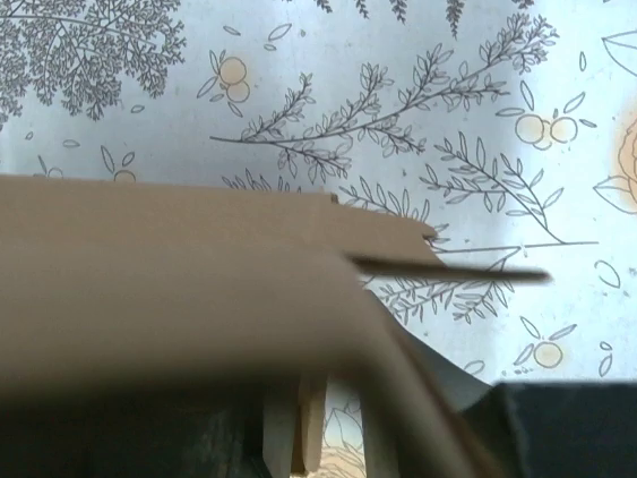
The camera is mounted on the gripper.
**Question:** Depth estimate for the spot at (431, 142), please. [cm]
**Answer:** Roughly 17cm.

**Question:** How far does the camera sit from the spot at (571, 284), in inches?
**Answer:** It's about 6in away.

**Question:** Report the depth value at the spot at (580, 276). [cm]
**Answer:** About 16cm from the camera.

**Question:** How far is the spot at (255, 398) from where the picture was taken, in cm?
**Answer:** Around 8cm.

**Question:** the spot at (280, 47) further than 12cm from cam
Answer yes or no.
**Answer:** yes

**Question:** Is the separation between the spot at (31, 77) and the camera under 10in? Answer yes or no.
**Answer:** yes

